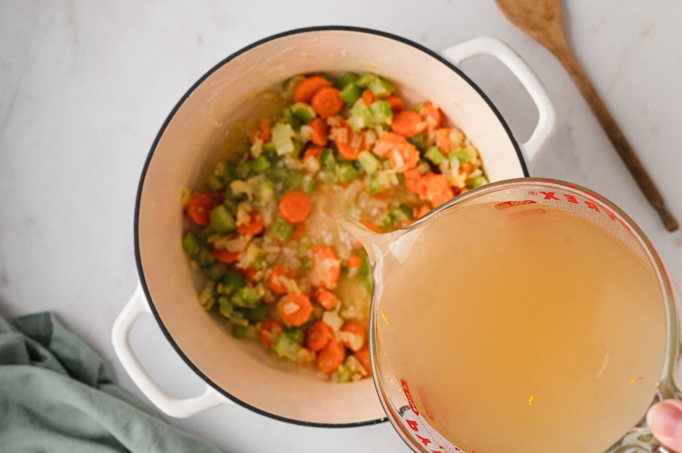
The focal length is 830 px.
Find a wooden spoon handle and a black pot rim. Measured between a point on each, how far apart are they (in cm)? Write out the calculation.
Wooden spoon handle: at (616, 136), depth ≈ 59.2 cm
Black pot rim: at (159, 137), depth ≈ 55.2 cm
Offset across the image ≈ 31.8 cm
Depth offset = 59.2 - 55.2 = 4.0 cm
Distance = √(offset across the image² + depth offset²) = √(31.8² + 4.0²) = 32.1 cm
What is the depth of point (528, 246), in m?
0.443
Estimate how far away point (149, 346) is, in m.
0.631
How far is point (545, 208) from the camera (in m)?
0.444
